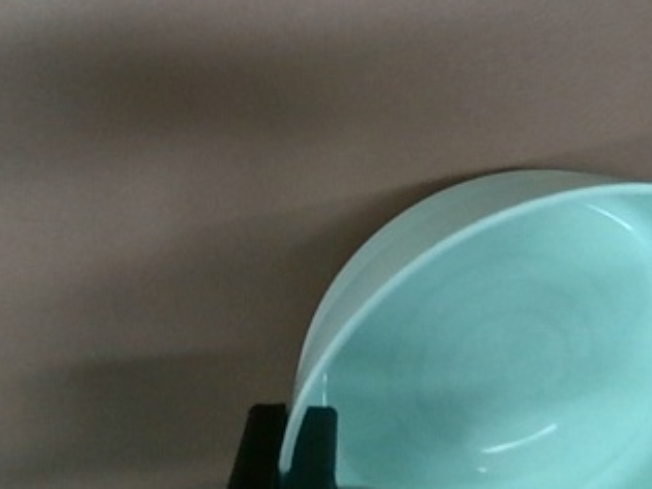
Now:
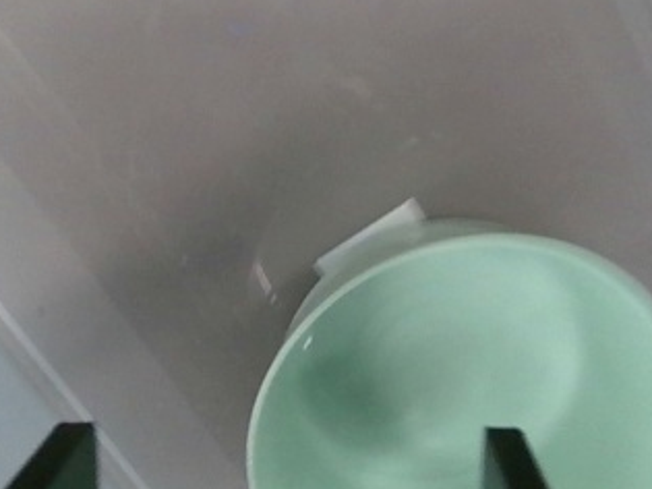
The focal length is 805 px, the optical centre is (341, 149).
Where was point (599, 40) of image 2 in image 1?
out of view
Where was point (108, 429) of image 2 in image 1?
out of view
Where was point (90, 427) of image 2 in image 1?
on the gripper
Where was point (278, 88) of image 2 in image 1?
out of view
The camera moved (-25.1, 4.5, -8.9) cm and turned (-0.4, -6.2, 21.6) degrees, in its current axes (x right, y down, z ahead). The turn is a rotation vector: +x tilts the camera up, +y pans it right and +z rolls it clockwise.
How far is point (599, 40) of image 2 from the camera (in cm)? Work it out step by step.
Same point in image 1: out of view, so can't triangulate
Estimated depth ≈ 24.1 cm
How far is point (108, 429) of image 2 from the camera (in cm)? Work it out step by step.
Same point in image 1: out of view, so can't triangulate
Estimated depth ≈ 25.3 cm
